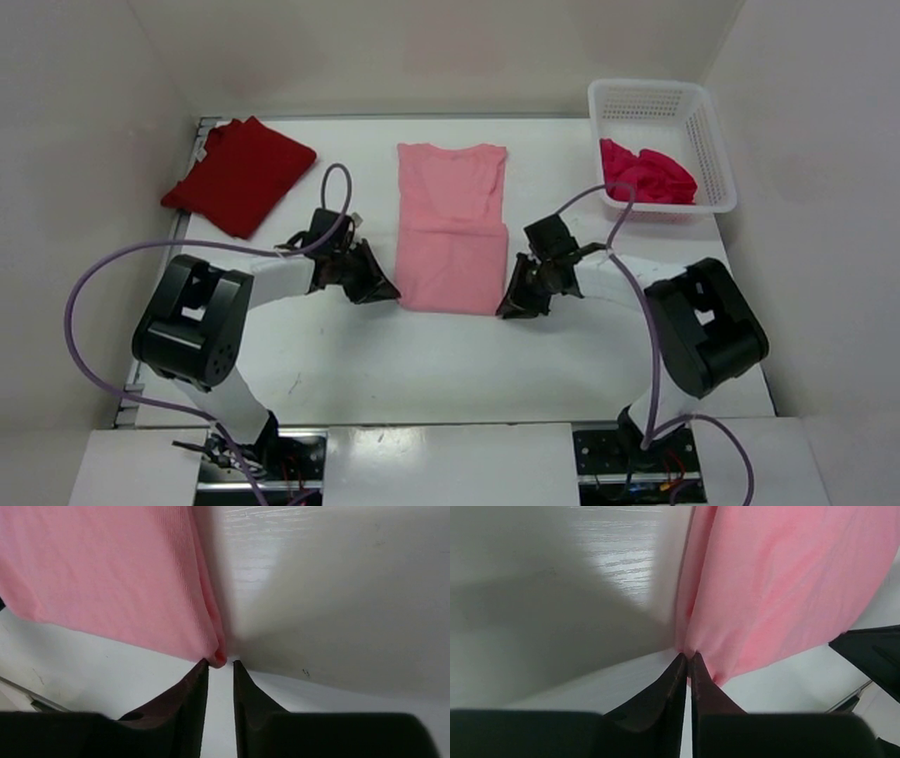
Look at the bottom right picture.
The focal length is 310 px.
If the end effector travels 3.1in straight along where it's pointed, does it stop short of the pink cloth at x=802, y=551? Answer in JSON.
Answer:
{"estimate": false}
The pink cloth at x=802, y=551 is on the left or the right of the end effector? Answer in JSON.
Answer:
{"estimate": "right"}
